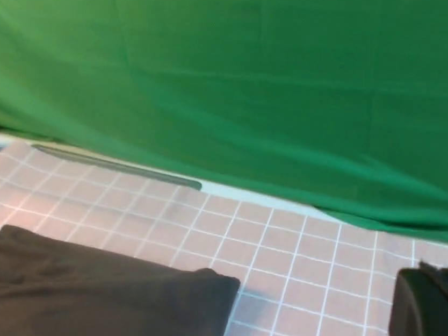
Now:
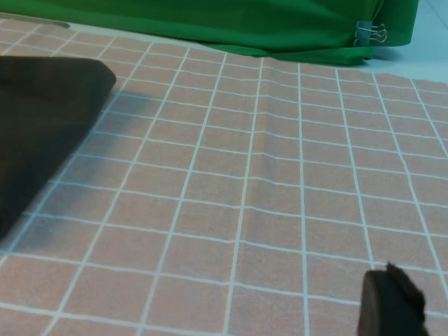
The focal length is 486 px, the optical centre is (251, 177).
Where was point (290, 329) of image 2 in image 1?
out of view
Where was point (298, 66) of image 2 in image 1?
[412, 246]
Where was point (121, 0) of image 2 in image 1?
[247, 167]
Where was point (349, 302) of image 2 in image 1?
out of view
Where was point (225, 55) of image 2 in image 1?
[340, 227]
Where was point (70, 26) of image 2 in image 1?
[202, 185]
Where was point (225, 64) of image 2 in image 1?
[339, 242]
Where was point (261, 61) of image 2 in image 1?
[375, 238]
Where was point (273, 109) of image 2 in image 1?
[383, 320]
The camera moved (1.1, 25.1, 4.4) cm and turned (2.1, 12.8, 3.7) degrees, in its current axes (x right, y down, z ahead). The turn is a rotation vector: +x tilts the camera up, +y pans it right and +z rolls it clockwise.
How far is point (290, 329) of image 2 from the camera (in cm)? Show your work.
In image 1: out of view, so can't triangulate
Depth ≈ 29.2 cm
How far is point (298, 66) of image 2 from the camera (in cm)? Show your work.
In image 1: (412, 246)
Lens distortion: small
With the camera's turn undone = (412, 246) rotated by (-2.1, -12.8, -3.7) degrees = (303, 254)
Disparity in y = 254 − 66 = 188 px
Pixels from centre = 254 − 177 = 77 px
Depth = (focal length × move down − pixels from centre × move ahead) ÷ disparity = (486 × 25.1 − 77 × 4.4) ÷ 188 = (12198.6 − 338.8) ÷ 188 = 11859.8 ÷ 188 = 63.1 cm
